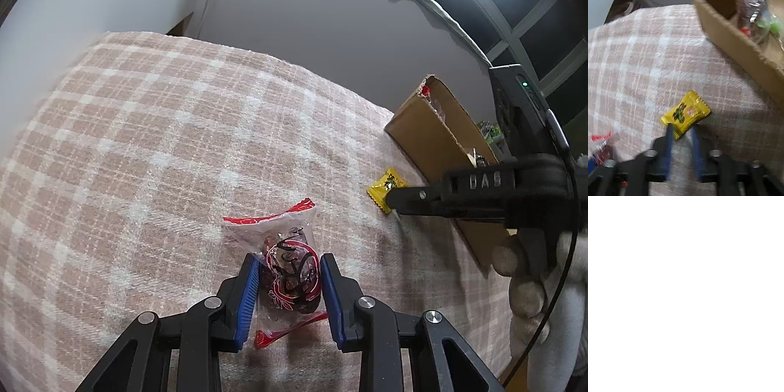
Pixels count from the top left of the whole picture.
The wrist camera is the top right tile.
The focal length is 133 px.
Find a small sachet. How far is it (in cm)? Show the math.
Pixel: (686, 114)
Edge pixels: (672, 124), (702, 100)
Size in the image = sqrt((702 - 672)**2 + (124 - 100)**2) = 38 px
Physical size ~ 3.4 cm
Depth = focal length * physical size / size in the image = 133 * 3.4 / 38 = 11.9 cm
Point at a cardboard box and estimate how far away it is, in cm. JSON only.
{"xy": [743, 42], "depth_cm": 5.3}
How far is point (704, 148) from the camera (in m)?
0.085
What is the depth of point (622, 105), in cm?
14.3
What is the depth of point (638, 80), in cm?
13.7
